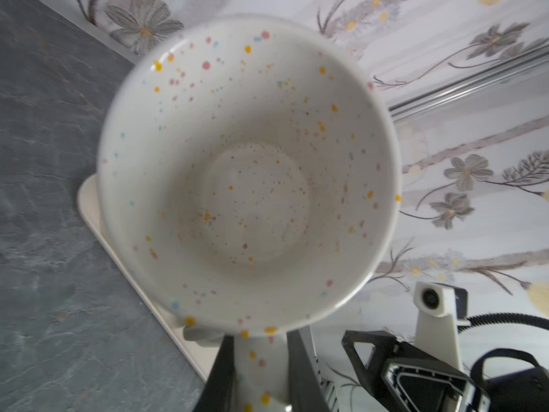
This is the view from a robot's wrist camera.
(1) Which has the larger depth value, point (438, 335) or point (297, 51)?
1. point (438, 335)
2. point (297, 51)
Solution: 1
(2) Can you see whether point (205, 77) or point (19, 259) is farther from the camera?
1. point (19, 259)
2. point (205, 77)
Solution: 1
(3) What is the depth value of point (130, 83)?
1. 32 millimetres
2. 59 millimetres
Solution: 2
(4) What's the distance from my viewpoint to point (392, 341)?
1. 279 millimetres
2. 142 millimetres
3. 550 millimetres
Solution: 1
(5) How distant is point (130, 83) from point (392, 341)?
1. 334 millimetres
2. 513 millimetres
3. 787 millimetres
4. 1209 millimetres
Solution: 1
